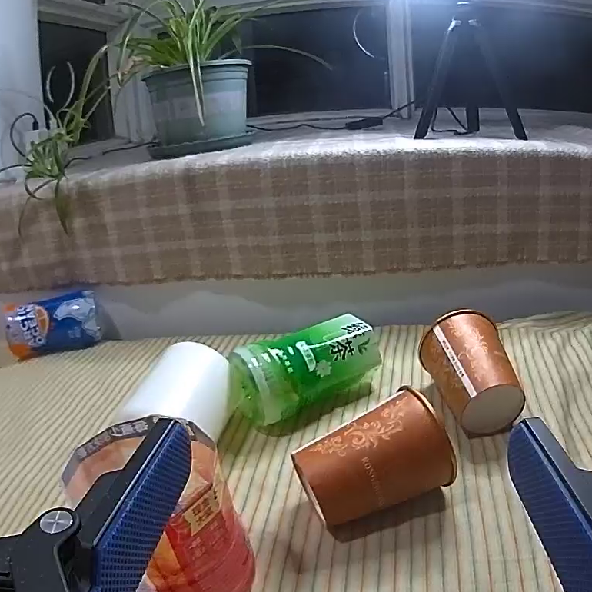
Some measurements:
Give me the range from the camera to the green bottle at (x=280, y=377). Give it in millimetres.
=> approximately 344 millimetres
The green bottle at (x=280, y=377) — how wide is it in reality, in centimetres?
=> approximately 5.7 centimetres
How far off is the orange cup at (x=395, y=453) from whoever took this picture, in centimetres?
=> approximately 25.7 centimetres
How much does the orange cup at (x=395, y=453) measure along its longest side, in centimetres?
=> approximately 8.6 centimetres
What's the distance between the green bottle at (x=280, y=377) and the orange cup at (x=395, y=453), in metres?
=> approximately 0.120 metres
